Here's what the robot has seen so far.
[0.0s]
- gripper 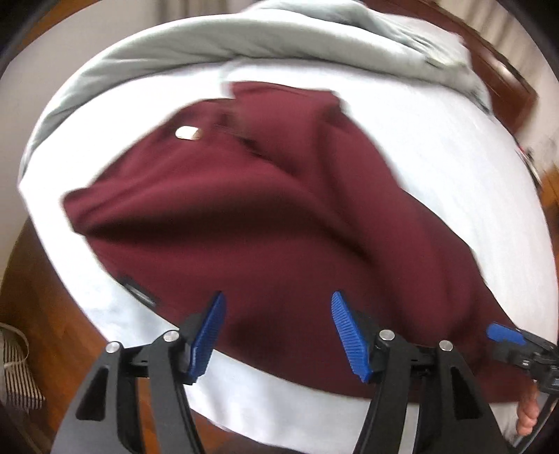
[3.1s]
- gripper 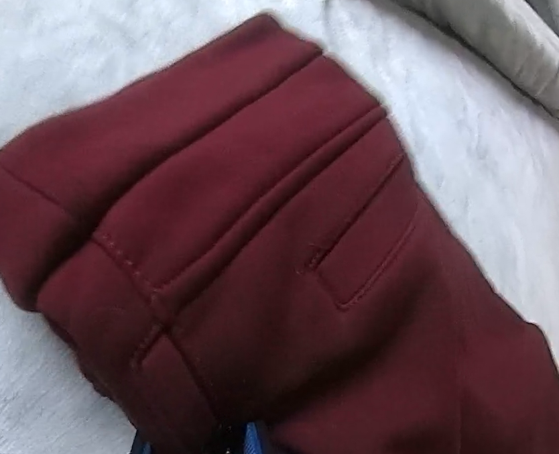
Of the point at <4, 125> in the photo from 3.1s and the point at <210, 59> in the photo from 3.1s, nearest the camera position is the point at <4, 125> in the photo from 3.1s.
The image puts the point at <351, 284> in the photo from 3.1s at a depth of 157 mm.
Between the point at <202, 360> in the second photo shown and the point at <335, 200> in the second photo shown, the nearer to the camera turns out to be the point at <202, 360> in the second photo shown.
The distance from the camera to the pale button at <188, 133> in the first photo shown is 209 mm.
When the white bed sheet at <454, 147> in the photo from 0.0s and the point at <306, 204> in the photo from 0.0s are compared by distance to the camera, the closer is the point at <306, 204> in the photo from 0.0s.
